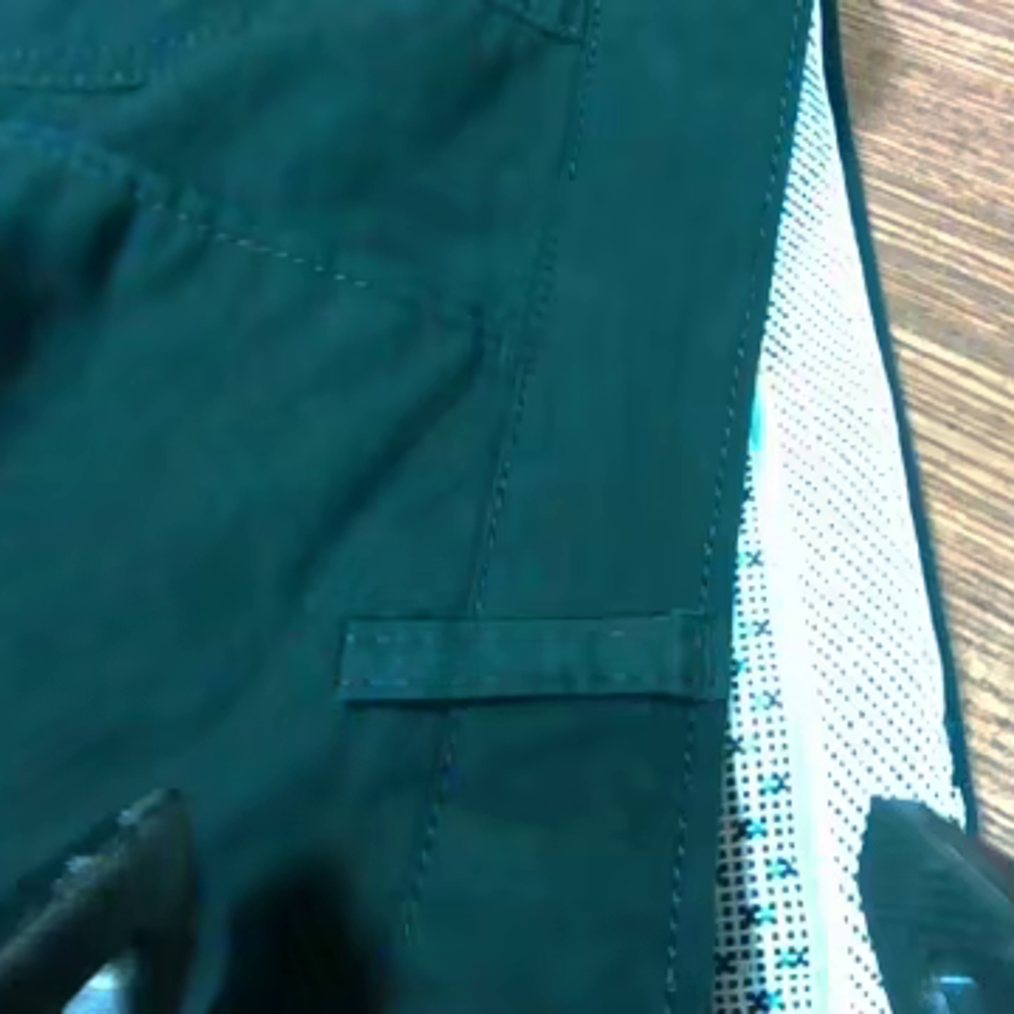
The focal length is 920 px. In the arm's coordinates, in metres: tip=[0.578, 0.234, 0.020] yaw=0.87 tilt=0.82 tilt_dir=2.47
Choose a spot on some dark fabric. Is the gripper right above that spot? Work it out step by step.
Dark fabric: pixel (209, 311)
Going straight down, the gripper lands at: (553, 846)
Error right in the picture ≈ -0.054 m
Error up in the picture ≈ 0.078 m
Picture right, in the arm's axes = (cos(yaw), sin(yaw)) = (cos(0.87), sin(0.87)) = (0.645, 0.764)
Picture up, in the arm's axes = (-sin(yaw), cos(yaw)) = (-0.764, 0.645)
Move = error right · picture right + error up · picture up = -0.054 · (0.645, 0.764) + 0.078 · (-0.764, 0.645) = (-0.094, 0.009) m
Goal = tip + move = (0.578, 0.234) + (-0.094, 0.009) = (0.484, 0.243) m
Distance to move = √((-0.094)² + 0.009²) = 0.094 m
Lined up (within 0.02 m)? 0.094 ≥ 0.02, so no
